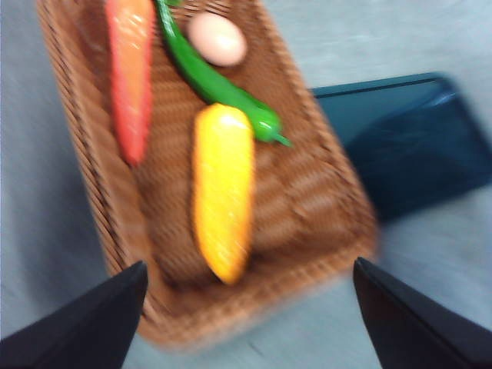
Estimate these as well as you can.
Left or right of the claw is the egg at pixel (217, 39)?
[a] left
[b] right
=> a
Is the pointing axis of your fingers within 0.05 metres of the carrot at pixel (129, 73)?
[a] Yes
[b] No
=> b
In the gripper's frame of reference, is the egg at pixel (217, 39) up or down from the jaws' axis, and how much?
[a] 0.084 metres up
[b] 0.084 metres down
=> a
Gripper pointing at the green pepper at pixel (219, 85) with under 0.02 metres of offset from its axis?
[a] No
[b] Yes
=> a
How far does the arm still need to advance before the fingertips are even with the green pepper at pixel (219, 85)?
[a] 0.110 metres
[b] 0.230 metres
=> b
